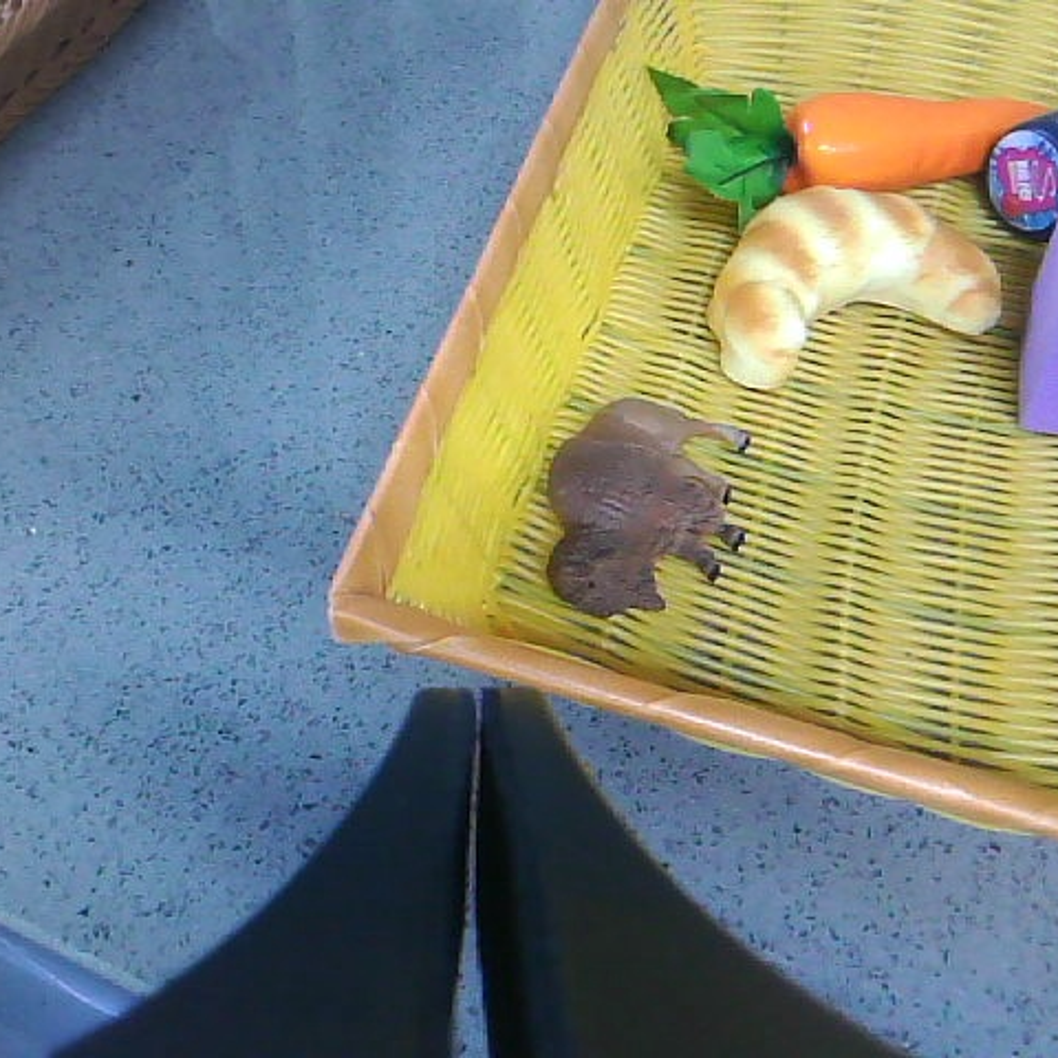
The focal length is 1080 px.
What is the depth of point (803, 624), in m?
0.341
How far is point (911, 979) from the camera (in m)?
0.295
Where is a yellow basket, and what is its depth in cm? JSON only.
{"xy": [946, 622], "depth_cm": 34.5}
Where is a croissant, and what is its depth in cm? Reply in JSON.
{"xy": [827, 247], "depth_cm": 39.6}
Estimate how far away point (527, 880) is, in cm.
7.4
